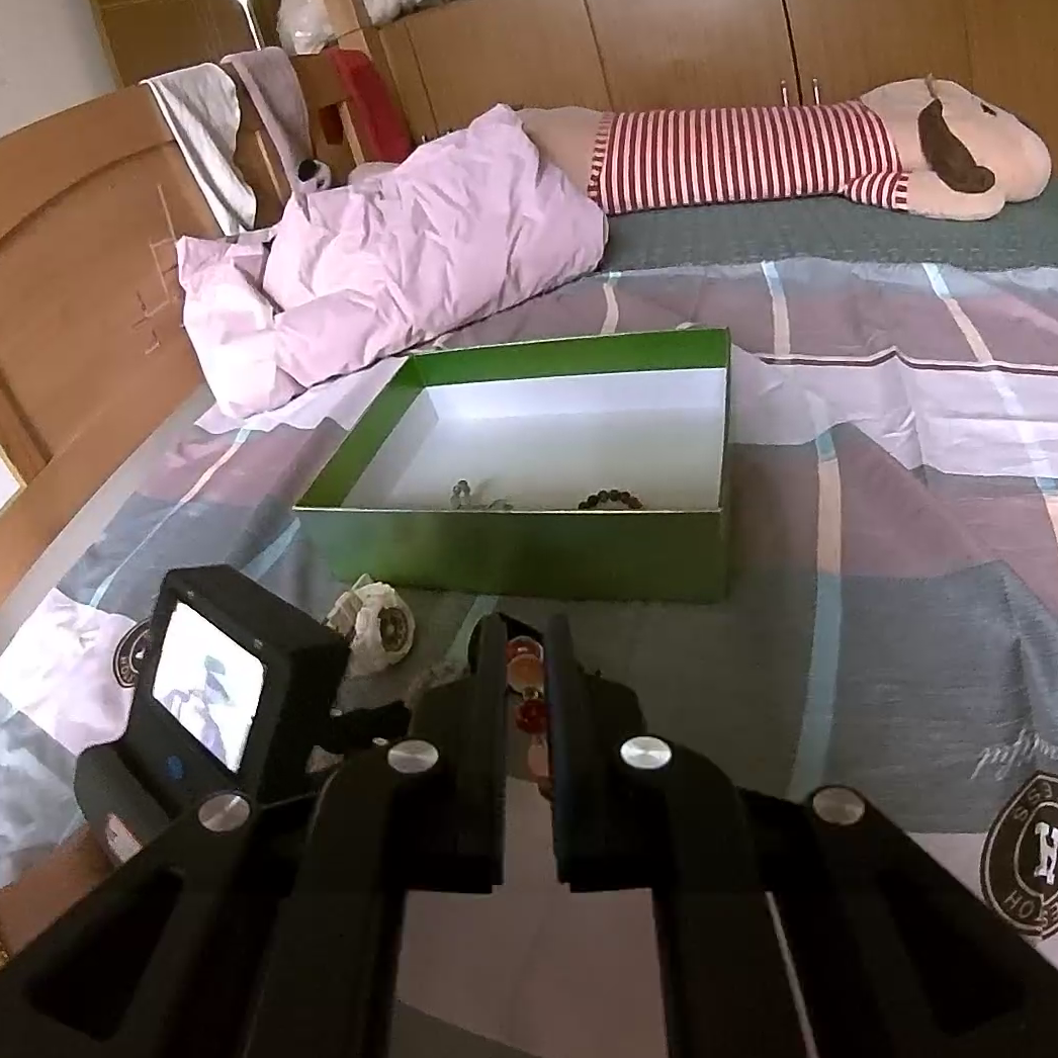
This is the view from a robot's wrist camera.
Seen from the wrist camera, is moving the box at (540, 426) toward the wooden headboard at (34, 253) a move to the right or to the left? left
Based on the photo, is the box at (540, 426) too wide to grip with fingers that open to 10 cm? yes
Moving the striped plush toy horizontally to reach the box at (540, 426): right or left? left
